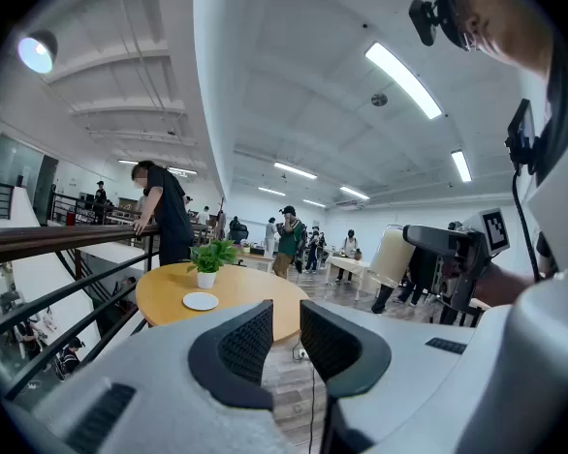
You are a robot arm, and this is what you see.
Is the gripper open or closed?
Slightly open

Judging from the image, how far is the point at (163, 133) from the point at (395, 256)?
roughly 5.55 m

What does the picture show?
A wide-angle view from a gripper shows a round wooden table with a potted plant and a white plate, beside a railing in a large white room with several people.

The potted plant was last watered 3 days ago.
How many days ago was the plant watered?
The plant was last watered 3 days ago.

whether the point at (201, 110) is farther from the viewer than the point at (241, 142)
no

Taking 0.094 m as the threshold, is the point at (395, 256) beyond it from the camera?
yes

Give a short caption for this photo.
A gripper faces a round table with a green plant in a busy, bright room.

Could you work out the distance between the point at (201, 110) and the point at (204, 153)?
roughly 0.98 m

